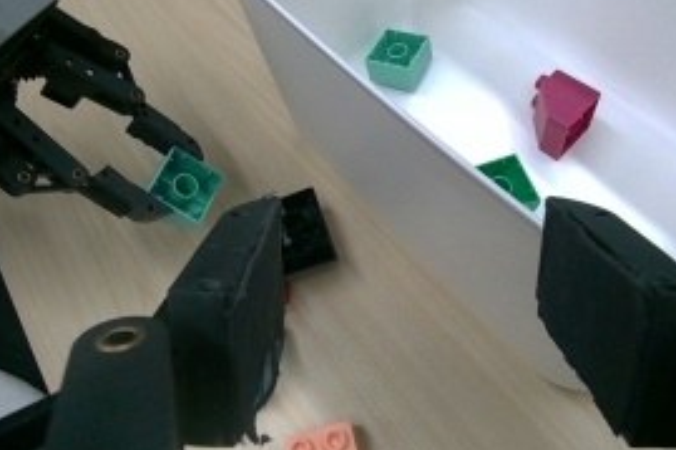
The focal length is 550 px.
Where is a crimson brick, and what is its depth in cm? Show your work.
Pixel: (566, 114)
Edge pixels: (540, 147), (574, 79)
Size in the image = sqrt((574 - 540)^2 + (147 - 79)^2) = 76 px
Actual size: about 4.1 cm
Depth = focal length * actual size / size in the image = 550 * 4.1 / 76 = 29.7 cm
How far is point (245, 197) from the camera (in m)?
0.338
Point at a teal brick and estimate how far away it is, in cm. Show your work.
Pixel: (184, 187)
Edge pixels: (158, 170), (213, 201)
Size in the image = sqrt((213 - 158)^2 + (201 - 170)^2) = 63 px
Actual size: about 3.3 cm
Depth = focal length * actual size / size in the image = 550 * 3.3 / 63 = 28.8 cm
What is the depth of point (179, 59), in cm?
40.8
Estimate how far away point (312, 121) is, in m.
0.283
